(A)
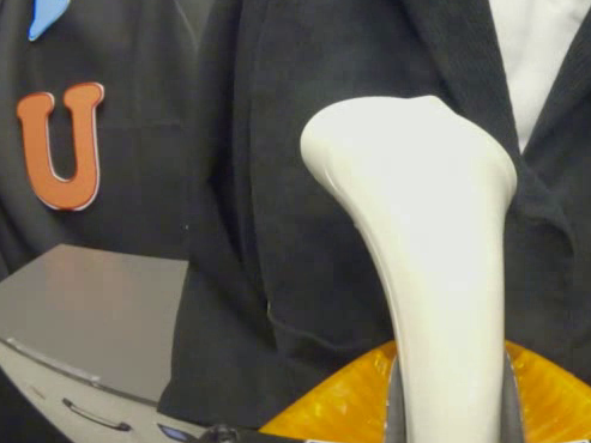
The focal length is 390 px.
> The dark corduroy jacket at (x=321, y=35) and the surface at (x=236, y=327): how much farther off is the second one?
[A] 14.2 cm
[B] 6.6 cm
A
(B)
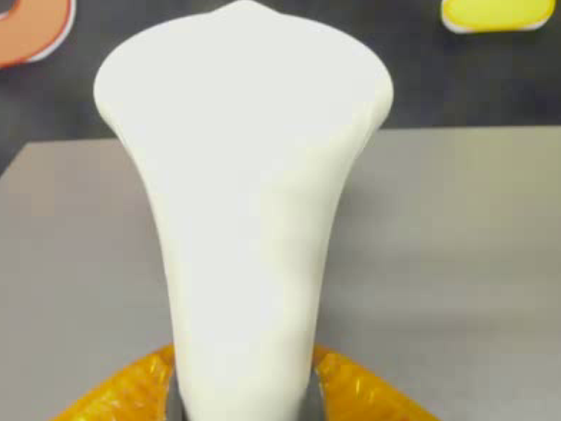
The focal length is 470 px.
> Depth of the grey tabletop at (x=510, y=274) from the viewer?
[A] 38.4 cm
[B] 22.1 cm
B
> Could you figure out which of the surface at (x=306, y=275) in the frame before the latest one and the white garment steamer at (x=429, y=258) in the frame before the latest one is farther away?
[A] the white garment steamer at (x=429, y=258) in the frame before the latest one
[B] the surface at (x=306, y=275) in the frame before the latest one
B
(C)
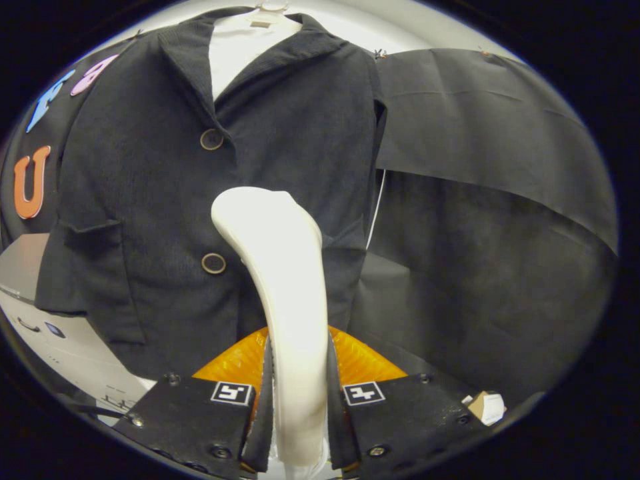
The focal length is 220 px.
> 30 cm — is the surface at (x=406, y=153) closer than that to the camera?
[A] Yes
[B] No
B
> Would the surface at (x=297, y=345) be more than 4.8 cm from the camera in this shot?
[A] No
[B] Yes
B
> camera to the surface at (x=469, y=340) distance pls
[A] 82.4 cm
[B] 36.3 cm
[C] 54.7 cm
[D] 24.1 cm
C
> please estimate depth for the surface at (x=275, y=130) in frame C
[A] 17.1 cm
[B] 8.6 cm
A
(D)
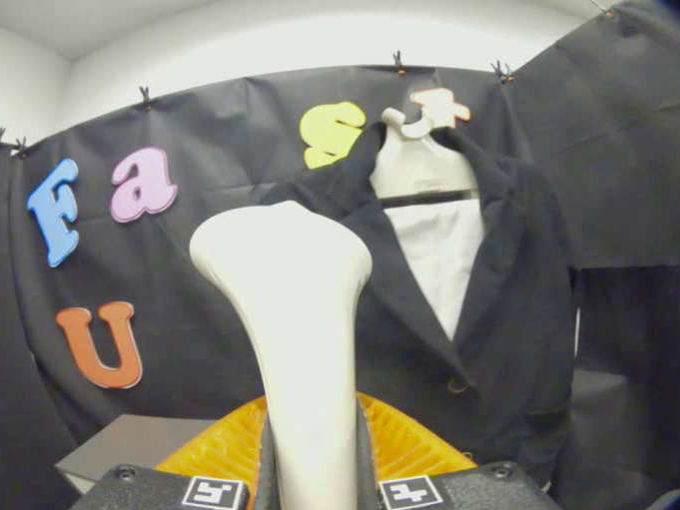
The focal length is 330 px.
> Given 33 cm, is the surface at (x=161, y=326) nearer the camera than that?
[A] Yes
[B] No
B
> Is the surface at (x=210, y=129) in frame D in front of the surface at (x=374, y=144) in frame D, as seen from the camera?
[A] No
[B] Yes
A
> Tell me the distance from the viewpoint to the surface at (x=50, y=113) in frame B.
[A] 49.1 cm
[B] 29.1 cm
A
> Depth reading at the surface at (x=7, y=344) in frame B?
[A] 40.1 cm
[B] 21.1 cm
B
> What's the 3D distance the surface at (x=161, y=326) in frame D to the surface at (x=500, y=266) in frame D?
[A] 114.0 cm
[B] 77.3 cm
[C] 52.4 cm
B
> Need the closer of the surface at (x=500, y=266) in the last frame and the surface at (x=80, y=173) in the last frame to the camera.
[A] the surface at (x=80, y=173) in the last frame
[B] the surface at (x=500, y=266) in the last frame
B
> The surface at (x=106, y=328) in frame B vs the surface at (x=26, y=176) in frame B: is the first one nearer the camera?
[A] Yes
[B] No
A
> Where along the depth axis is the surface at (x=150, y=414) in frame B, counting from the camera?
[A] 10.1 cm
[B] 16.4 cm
A
